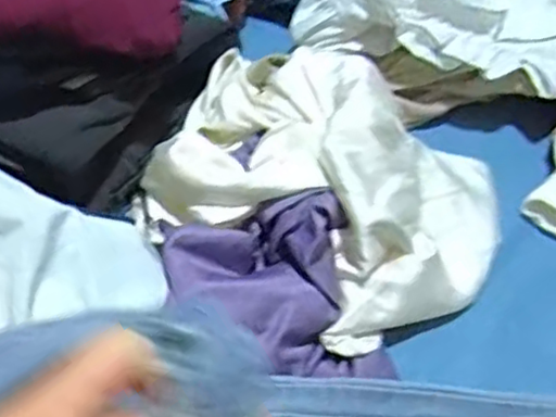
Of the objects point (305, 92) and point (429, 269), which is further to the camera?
point (305, 92)

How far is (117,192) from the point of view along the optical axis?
26.10 inches

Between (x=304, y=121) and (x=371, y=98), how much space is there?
0.235ft

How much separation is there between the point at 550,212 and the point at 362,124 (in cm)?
21.2

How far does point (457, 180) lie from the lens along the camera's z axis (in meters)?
0.693

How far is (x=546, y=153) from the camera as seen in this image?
76.4 centimetres

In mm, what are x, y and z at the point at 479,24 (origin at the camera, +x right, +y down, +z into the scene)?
(203, -186, 757)

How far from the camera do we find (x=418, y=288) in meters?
0.606

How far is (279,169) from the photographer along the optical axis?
609 mm

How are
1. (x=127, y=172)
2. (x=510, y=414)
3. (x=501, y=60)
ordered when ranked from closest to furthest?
(x=510, y=414), (x=127, y=172), (x=501, y=60)

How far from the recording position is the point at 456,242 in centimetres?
66.1

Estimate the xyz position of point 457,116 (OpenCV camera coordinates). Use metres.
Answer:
(0.191, -0.098, 0.796)

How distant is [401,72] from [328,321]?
299mm

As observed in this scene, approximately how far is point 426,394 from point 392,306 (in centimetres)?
7.2

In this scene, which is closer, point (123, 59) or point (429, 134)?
point (123, 59)

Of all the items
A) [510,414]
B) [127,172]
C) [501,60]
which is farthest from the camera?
[501,60]

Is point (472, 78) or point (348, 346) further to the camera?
point (472, 78)

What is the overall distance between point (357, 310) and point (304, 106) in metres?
0.198

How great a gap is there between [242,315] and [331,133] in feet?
0.554

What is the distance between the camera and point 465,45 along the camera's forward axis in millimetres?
747

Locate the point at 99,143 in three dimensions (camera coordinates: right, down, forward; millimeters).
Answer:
(-155, -56, 634)

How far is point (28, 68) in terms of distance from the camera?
0.596m

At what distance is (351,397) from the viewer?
0.552 metres
